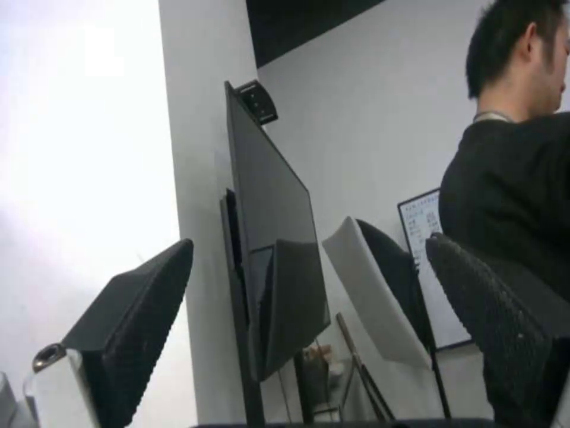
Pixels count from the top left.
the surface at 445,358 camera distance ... 2.413 meters
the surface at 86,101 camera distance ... 0.933 meters
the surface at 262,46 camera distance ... 3.128 meters
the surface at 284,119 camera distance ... 3.184 meters
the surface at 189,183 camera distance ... 0.877 meters
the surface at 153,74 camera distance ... 0.871 meters
